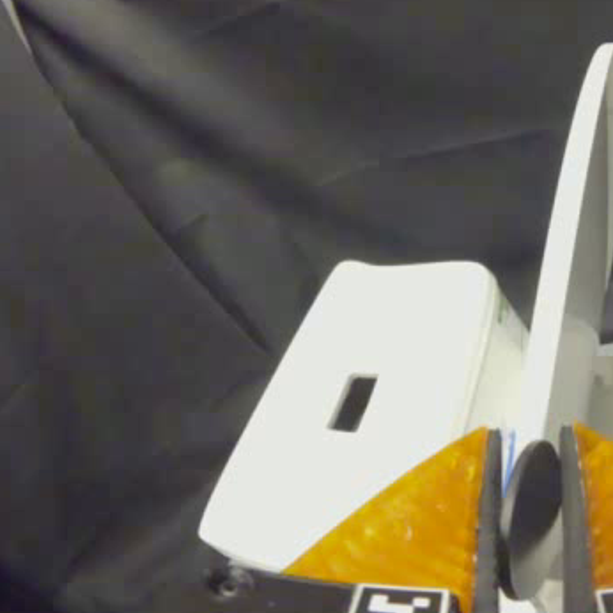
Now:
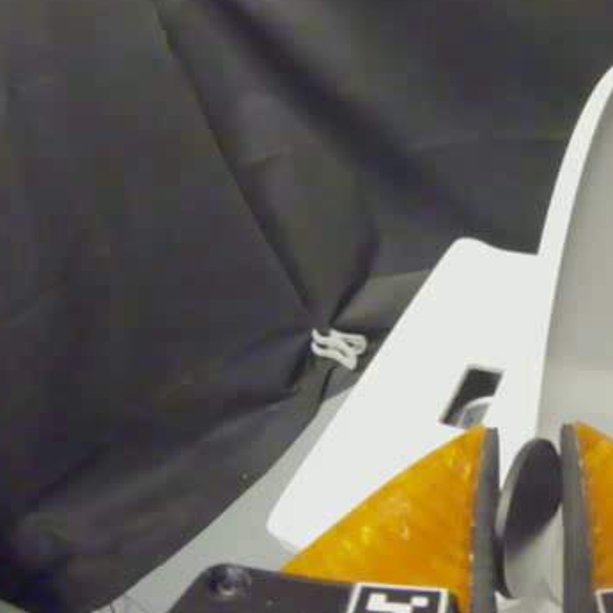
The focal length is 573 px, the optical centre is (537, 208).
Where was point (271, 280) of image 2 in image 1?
[226, 331]
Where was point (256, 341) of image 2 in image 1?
[227, 389]
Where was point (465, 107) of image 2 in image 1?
[354, 135]
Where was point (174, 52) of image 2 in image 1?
[87, 136]
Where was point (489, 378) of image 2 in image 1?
[369, 383]
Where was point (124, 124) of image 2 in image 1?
[59, 211]
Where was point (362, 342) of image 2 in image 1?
hidden
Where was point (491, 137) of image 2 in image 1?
[386, 159]
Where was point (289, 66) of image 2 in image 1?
[191, 128]
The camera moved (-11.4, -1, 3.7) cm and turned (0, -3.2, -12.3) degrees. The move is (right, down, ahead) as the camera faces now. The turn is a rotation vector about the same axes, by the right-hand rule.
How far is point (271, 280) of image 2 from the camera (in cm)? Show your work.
In image 1: (226, 331)
Lens distortion: too large to triangulate
Depth by eye ≈ 113.3 cm
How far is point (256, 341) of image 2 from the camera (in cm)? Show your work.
In image 1: (227, 389)
Lens distortion: too large to triangulate
Depth by eye ≈ 111.2 cm
